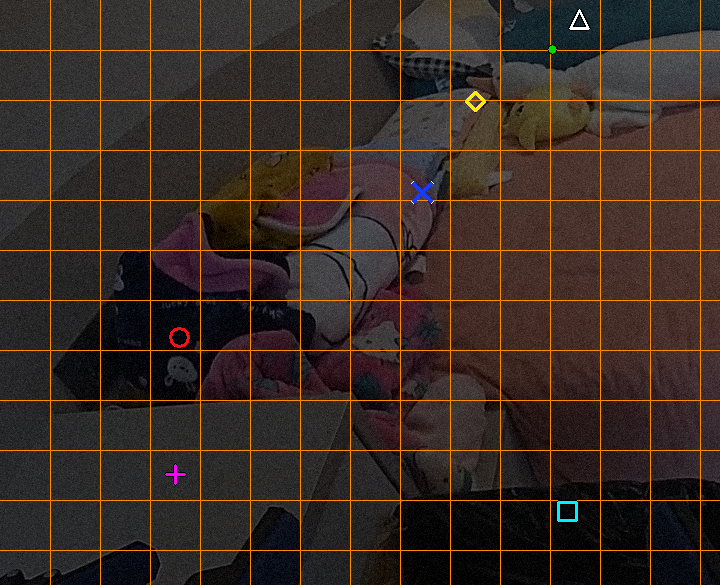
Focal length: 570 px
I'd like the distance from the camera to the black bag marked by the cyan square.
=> 0.383 m
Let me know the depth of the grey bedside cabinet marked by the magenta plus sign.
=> 0.460 m
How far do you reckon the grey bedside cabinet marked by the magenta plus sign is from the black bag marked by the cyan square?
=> 0.328 m
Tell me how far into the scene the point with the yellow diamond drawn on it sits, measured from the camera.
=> 1.519 m
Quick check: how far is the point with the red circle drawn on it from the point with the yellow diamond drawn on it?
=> 1.149 m
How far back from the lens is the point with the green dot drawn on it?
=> 1.561 m
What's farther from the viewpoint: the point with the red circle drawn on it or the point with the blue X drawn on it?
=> the point with the blue X drawn on it
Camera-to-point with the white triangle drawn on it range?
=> 1.571 m
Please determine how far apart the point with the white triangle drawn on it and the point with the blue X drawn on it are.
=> 1.010 m
